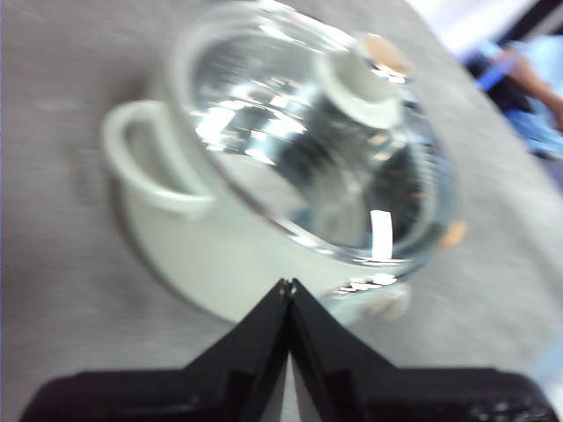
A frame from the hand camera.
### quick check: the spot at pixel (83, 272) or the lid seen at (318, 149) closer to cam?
the spot at pixel (83, 272)

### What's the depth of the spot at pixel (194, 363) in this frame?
80 millimeters

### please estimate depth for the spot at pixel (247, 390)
69 millimeters

